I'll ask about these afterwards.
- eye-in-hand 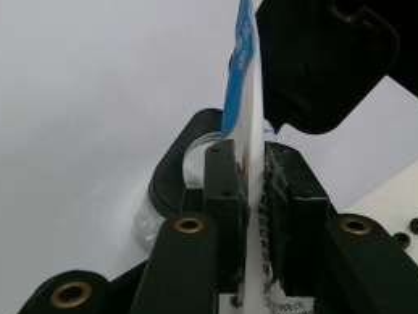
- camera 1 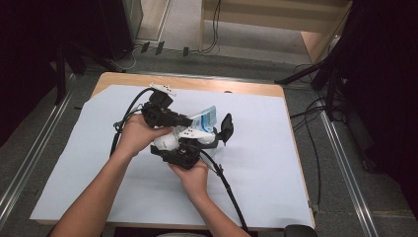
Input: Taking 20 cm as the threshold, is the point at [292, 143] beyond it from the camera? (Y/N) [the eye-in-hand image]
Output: Y
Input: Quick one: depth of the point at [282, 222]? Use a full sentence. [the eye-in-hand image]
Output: Measured from the camera, the point at [282, 222] is 8.2 cm away.
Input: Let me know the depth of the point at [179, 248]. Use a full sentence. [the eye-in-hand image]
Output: From where the picture was taken, the point at [179, 248] is about 6.7 cm away.
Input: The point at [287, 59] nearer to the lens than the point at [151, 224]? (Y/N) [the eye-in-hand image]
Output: Y
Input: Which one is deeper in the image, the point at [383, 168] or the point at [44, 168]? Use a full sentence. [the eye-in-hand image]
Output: Of the two, the point at [44, 168] and the point at [383, 168], the farther is the point at [383, 168].
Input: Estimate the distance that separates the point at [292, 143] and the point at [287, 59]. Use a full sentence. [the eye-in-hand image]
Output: The real-world distance between the point at [292, 143] and the point at [287, 59] is approximately 14.8 cm.
